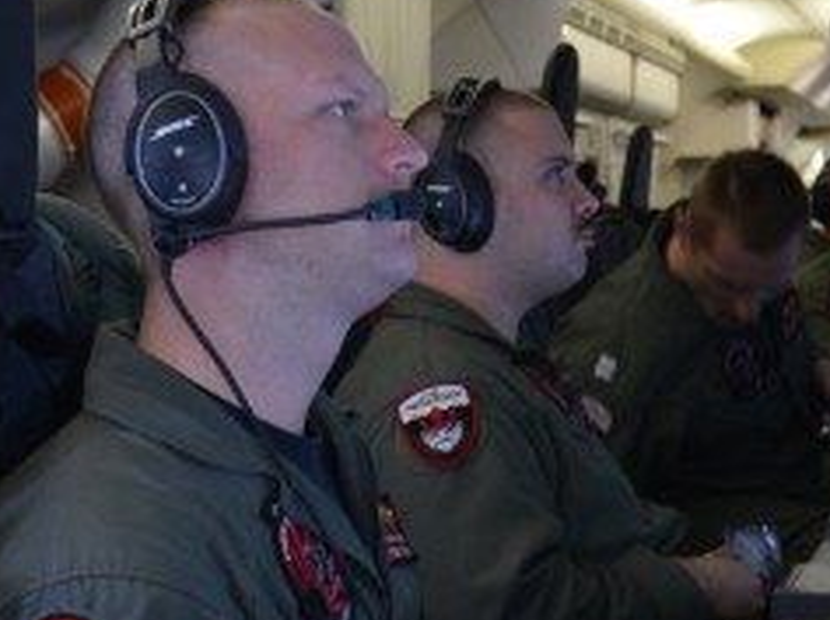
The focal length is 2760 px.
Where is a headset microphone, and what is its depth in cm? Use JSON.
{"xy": [369, 211], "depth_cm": 203.2}
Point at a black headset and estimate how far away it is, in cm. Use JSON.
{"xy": [180, 124], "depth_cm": 196.9}
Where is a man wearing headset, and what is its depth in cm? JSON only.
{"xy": [530, 474], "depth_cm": 270.6}
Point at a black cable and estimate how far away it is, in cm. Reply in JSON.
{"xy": [299, 495], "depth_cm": 200.0}
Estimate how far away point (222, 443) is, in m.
1.920
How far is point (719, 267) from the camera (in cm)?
383.2
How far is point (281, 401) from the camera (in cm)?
203.5
